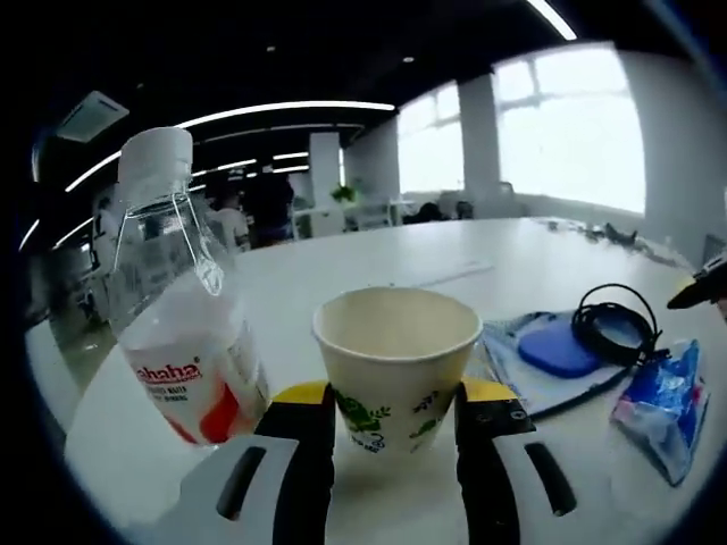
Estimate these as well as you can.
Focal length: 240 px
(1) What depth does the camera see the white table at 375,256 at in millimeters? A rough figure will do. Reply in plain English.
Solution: Looks like 551 millimeters.
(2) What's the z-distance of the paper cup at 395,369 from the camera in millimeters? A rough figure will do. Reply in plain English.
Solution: 73 millimeters, roughly.
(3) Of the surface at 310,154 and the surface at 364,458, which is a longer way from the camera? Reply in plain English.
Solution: That would be the surface at 310,154.
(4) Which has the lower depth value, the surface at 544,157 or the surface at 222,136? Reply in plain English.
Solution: The surface at 544,157 is closer to the camera.
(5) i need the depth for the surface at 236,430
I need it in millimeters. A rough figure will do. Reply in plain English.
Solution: About 62 millimeters from the camera.
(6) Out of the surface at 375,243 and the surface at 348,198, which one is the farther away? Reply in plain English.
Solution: The surface at 348,198 lies farther out.
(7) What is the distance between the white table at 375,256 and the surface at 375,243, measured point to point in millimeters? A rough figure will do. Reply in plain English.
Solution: They're about 134 millimeters apart.
